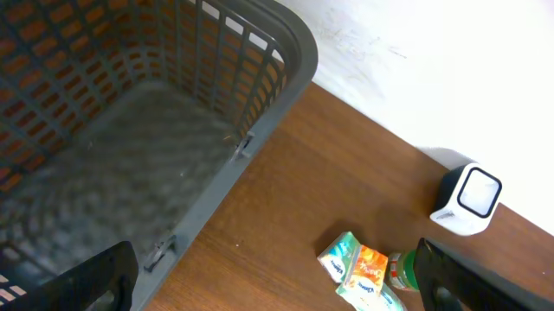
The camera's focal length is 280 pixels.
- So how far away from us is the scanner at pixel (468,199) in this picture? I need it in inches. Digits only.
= 21.0
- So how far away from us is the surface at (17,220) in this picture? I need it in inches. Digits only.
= 15.2
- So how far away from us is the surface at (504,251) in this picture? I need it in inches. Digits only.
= 23.3
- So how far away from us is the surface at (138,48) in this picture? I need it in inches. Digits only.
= 17.1
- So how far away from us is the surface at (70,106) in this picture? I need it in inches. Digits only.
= 15.6
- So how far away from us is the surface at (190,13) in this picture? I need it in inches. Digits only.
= 14.1
